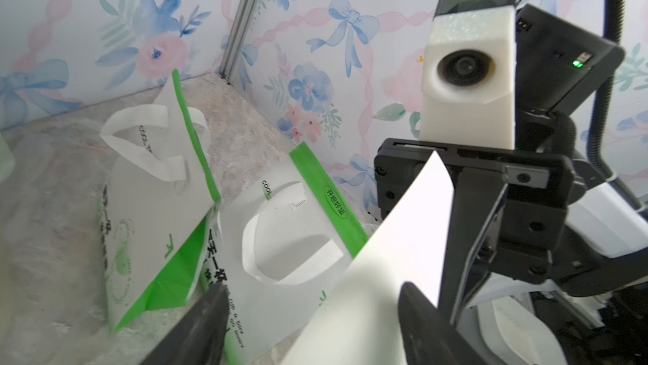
### Along the tool's pointing axis, how far past the tip is the green-and-white bag near (x=159, y=194) in millimeters?
183

### How much lateral travel brings the tool tip in line with the green-and-white bag near (x=159, y=194) in millimeters? Positive means right.
-180

